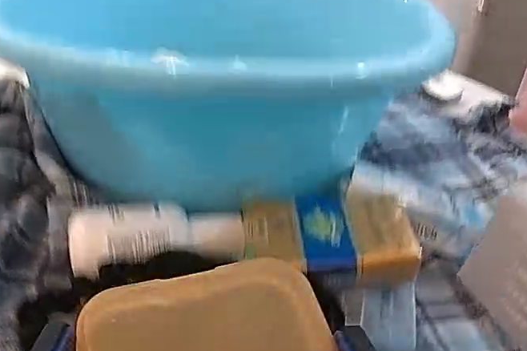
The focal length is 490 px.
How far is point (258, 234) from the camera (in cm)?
23.8
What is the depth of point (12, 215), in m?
0.259
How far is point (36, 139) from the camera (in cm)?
29.3
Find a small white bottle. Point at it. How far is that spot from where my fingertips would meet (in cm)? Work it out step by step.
Where the fingertips would meet: at (198, 334), depth ≈ 13.1 cm
Small white bottle: at (102, 236), depth ≈ 23.4 cm
Forward = object depth - fingertip depth = 23.4 - 13.1 = 10.3 cm
Right of the fingertips ≈ -4.6 cm
Down from the fingertips ≈ -2.0 cm
Straight-line distance = √(forward² + right² + down²) = √(10.3² + (-4.6)² + (-2.0)²) = 11.5 cm
